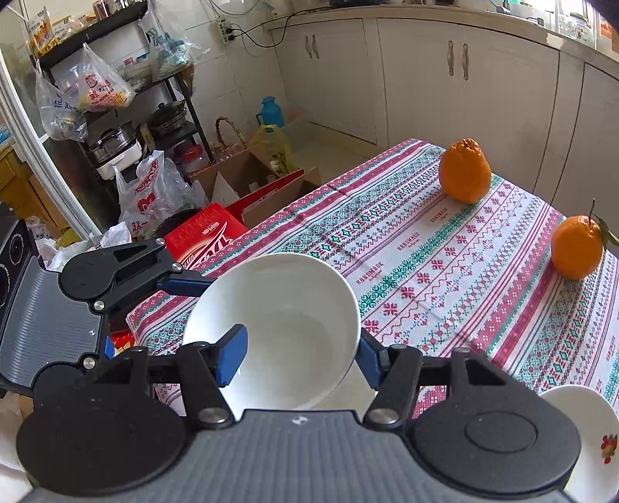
Pick the farther one: the spot at pixel (x=534, y=324) or the spot at pixel (x=524, y=254).
Answer:
Looks like the spot at pixel (x=524, y=254).
As seen in the photo, which lies farther from the camera: the spot at pixel (x=97, y=320) or the spot at pixel (x=393, y=63)?
Answer:
The spot at pixel (x=393, y=63), by depth.
What's the depth to the spot at pixel (x=101, y=125)? (Unit: inches)
Answer:
It's 46.0 in away.
Which object, the spot at pixel (x=289, y=377) or the spot at pixel (x=157, y=59), has more distance to the camera?
Answer:
Looks like the spot at pixel (x=157, y=59).
Determine the distance from the spot at pixel (x=289, y=377) to the spot at pixel (x=97, y=320). (Unit: inches)
Answer:
I'd say 4.8 in.
